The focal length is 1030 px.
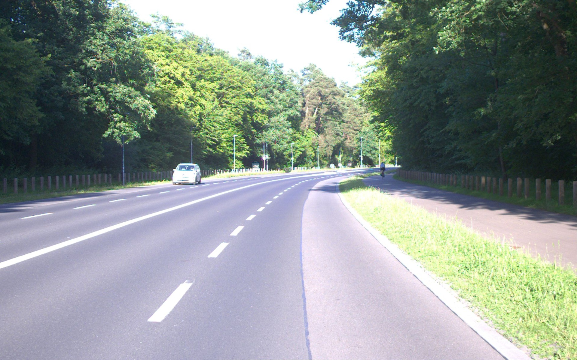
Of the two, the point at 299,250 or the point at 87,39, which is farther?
the point at 87,39

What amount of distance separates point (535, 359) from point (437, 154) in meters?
64.7

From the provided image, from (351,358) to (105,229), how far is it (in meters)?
15.5

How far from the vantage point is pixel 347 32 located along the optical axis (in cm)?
3823

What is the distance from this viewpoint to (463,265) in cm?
1476

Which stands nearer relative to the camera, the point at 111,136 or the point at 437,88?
the point at 437,88

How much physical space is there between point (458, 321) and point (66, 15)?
56756 mm

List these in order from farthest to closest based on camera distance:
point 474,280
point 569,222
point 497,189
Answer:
point 497,189 > point 569,222 > point 474,280

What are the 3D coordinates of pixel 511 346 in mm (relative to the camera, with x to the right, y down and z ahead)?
(1898, 1430, 8668)

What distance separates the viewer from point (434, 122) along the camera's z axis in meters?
77.7

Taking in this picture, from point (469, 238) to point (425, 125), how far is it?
194 feet

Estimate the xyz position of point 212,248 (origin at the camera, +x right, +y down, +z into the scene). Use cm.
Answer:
(-127, 123, 1775)

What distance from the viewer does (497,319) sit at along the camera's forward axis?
1012 centimetres

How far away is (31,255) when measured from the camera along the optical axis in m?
16.3

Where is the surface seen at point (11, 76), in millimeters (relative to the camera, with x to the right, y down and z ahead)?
(-14086, -5070, 52772)

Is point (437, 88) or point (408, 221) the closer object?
point (408, 221)

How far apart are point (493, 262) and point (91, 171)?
58457 mm

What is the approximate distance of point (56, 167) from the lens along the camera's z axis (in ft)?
219

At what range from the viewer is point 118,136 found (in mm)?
71357

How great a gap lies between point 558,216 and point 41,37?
40149 millimetres

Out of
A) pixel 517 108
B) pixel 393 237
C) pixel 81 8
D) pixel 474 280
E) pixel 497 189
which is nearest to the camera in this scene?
pixel 474 280

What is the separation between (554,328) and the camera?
9256mm

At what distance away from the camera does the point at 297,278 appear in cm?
1345
